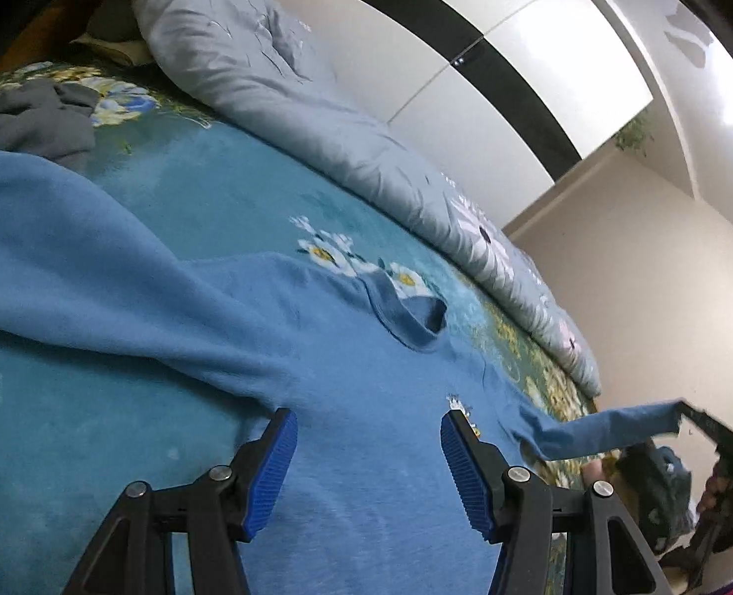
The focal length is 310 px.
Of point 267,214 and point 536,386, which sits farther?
point 536,386

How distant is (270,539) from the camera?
0.106 meters

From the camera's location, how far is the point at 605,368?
5.773ft

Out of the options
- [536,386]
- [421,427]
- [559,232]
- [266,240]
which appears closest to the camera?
[421,427]

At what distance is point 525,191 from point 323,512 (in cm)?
207.9

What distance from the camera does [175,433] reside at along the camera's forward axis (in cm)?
11.8

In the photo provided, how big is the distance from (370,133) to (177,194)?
0.490m

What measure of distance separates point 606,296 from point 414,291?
2.572 meters

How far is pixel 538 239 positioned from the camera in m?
3.062

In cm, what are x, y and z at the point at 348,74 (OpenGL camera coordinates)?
(-9.4, 119.1, -129.3)

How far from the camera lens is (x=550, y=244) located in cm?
288.0

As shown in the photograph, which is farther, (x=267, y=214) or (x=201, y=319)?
(x=267, y=214)

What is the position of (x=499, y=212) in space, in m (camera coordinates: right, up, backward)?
(0.871, 0.581, -1.827)

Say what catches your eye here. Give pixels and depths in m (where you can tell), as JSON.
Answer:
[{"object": "collar", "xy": [410, 316], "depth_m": 0.300}, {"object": "blue sweater", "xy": [351, 430], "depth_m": 0.183}, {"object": "floral bedspread", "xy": [187, 182], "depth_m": 0.245}, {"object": "grey garment", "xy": [33, 117]}]

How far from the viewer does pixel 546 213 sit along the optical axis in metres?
3.115

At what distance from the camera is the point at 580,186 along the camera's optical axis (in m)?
2.779

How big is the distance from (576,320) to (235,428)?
110.88 inches

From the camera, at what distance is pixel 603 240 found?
226.4 centimetres
